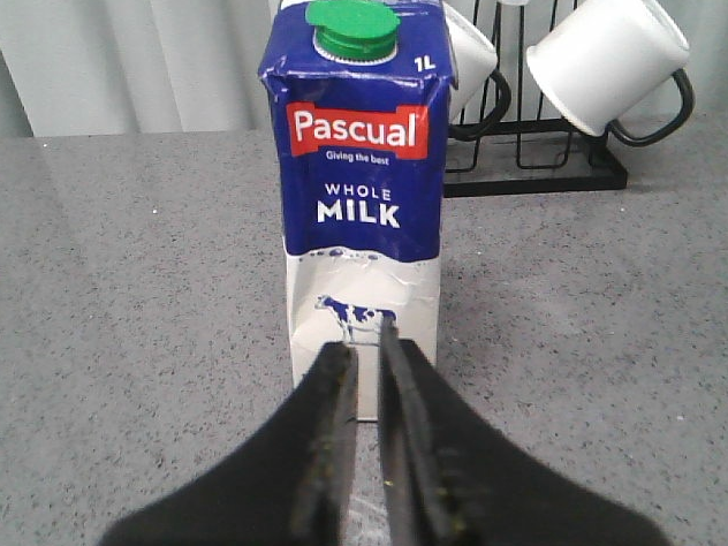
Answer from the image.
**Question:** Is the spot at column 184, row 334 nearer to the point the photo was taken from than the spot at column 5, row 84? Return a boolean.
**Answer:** True

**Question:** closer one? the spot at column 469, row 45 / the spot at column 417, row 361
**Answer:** The spot at column 417, row 361

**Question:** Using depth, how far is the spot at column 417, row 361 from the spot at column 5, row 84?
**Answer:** 70.1cm

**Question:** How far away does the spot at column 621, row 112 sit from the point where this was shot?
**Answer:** 44.7cm

